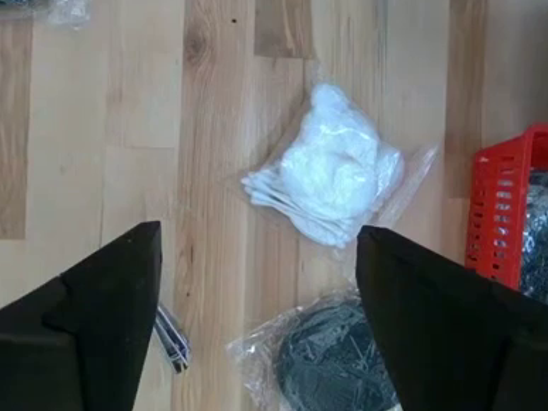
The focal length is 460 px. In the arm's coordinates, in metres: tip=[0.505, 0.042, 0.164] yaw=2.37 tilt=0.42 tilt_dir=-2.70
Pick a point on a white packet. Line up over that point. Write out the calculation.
White packet: at (329, 173)
Going straight down, the gripper lands at: (193, 199)
Offset right in the image ≈ 0.076 m
Offset up in the image ≈ 0.015 m
Image right, in the arm's axes = (cos(yaw), sin(yaw)) = (cos(2.37), sin(2.37)) = (-0.717, 0.697)
Image up, in the arm's axes = (-sin(yaw), cos(yaw)) = (-0.697, -0.717)
Move = offset right × image right + offset up × image up = 0.076 × (-0.717, 0.697) + 0.015 × (-0.697, -0.717) = (-0.065, 0.042) m
New position = tip + move = (0.505, 0.042) + (-0.065, 0.042) = (0.440, 0.084) m
Length of the move = √((-0.065)² + 0.042²) = 0.077 m
Already lined up (within 0.02 m)? 0.077 ≥ 0.02, so no
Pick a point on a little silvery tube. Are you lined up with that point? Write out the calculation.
Little silvery tube: at (170, 335)
Going straight down, the gripper lands at: (193, 199)
Offset right in the image ≈ -0.015 m
Offset up in the image ≈ -0.078 m
Image right, in the arm's axes = (cos(yaw), sin(yaw)) = (cos(2.37), sin(2.37)) = (-0.717, 0.697)
Image up, in the arm's axes = (-sin(yaw), cos(yaw)) = (-0.697, -0.717)
Move = offset right × image right + offset up × image up = -0.015 × (-0.717, 0.697) + (-0.078) × (-0.697, -0.717) = (0.065, 0.045) m
New position = tip + move = (0.505, 0.042) + (0.065, 0.045) = (0.570, 0.087) m
Length of the move = √(0.065² + 0.045²) = 0.079 m
Lined up (within 0.02 m)? 0.079 ≥ 0.02, so no
